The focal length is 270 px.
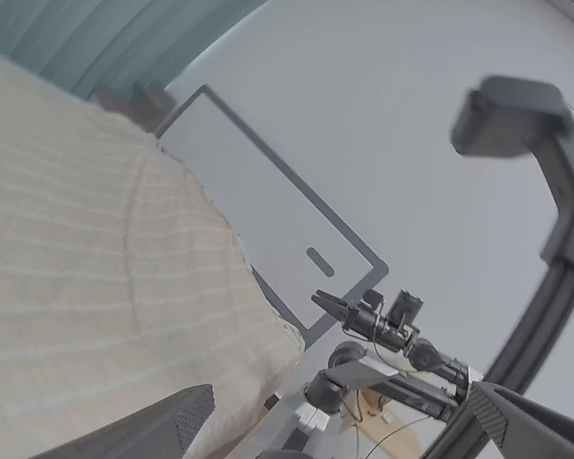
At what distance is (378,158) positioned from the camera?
1.144 metres

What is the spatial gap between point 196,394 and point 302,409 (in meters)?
0.504

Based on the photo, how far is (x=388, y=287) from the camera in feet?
3.388

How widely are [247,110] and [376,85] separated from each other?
2.189ft

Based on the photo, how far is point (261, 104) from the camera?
1.402 m

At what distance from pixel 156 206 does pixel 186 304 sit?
15.36 inches

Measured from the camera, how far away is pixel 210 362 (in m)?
0.589

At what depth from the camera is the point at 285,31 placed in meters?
1.471

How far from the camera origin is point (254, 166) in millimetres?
1330

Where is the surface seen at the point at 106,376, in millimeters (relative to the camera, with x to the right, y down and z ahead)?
(-291, 218, 361)

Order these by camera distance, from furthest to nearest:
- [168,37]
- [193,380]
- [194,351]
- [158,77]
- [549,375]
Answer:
[158,77], [168,37], [549,375], [194,351], [193,380]

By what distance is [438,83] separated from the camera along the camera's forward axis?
3.654 ft

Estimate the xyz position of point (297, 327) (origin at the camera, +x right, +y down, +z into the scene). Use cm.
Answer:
(3.4, 41.0, 111.4)

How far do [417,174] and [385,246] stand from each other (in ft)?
1.138

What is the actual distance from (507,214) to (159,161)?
1.462m

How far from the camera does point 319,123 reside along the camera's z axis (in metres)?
1.270

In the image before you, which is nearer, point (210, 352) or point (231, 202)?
point (210, 352)

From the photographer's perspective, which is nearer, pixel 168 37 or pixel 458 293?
pixel 458 293

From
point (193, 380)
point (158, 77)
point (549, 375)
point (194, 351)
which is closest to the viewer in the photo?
point (193, 380)

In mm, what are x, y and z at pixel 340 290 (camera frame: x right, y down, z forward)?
(217, 251, 1090)

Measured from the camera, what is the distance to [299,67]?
1378 mm

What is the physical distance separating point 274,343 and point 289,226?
1.708 feet
